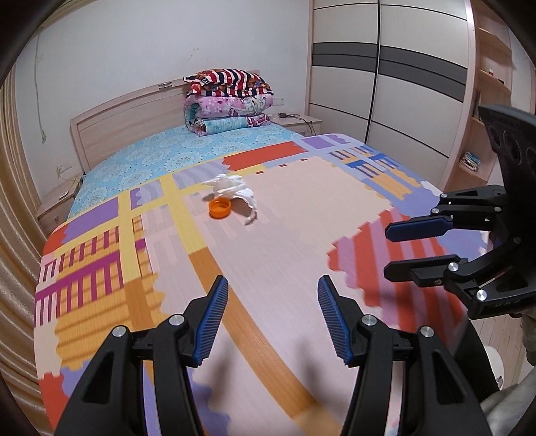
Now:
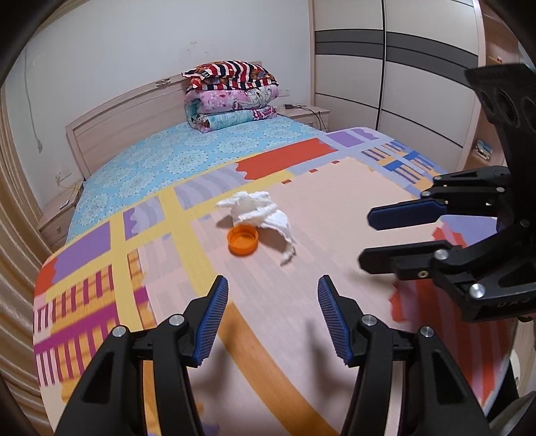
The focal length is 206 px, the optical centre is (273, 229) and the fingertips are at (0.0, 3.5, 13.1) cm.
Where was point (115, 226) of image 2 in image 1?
[122, 200]
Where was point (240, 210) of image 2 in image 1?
[220, 187]
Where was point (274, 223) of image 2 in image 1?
[241, 194]
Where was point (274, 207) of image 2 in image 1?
[243, 185]
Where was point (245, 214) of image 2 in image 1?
[223, 189]
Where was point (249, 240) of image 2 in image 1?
[224, 208]
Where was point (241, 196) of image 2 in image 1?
[221, 177]
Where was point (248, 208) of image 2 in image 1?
[226, 186]
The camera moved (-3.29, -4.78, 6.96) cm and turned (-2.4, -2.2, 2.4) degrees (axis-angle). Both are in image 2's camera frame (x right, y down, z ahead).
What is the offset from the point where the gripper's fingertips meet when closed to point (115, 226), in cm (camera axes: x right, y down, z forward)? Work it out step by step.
Match in image 1: (122, 200)
Lens distortion: too large to triangulate
Depth by eye: about 22.7 cm
Right of the camera: about -22.4 cm
Down from the camera: about -0.4 cm
From the fingertips = (right, down, depth) - fingertips = (-22.4, -0.4, 22.7) - (0.0, 3.5, 13.1) = (-22.4, -3.9, 9.6) cm
If I closed now, would that point be between the fingertips? no
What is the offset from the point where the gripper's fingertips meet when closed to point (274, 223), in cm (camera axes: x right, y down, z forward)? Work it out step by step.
Match in image 1: (241, 194)
Lens distortion: small
Without the rotation = (241, 194) rotated by (2.4, 2.2, -2.4) degrees = (247, 186)
Shift in y = 186 - 223 = -37 px
Pixels from centre = 186 - 229 = -43 px
Depth = (focal length * move down - pixels from centre * move ahead) / shift = (206 * (-4.78) - (-43) * 6.96) / (-37) = (-984.68 - (-299.28)) / (-37) = -685.4 / (-37) = 18.5 cm
Right of the camera = (x - centre x) * depth / focal length = (274 - 273) * 18.5 / 206 = 0.1 cm
Down from the camera = (y - centre y) * depth / focal length = (223 - 229) * 18.5 / 206 = -0.5 cm
From the fingertips = (right, down, depth) - fingertips = (0.1, -0.5, 18.5) - (0.0, 3.5, 13.1) = (0.1, -4.0, 5.4) cm
If I closed now, would that point be between the fingertips? no
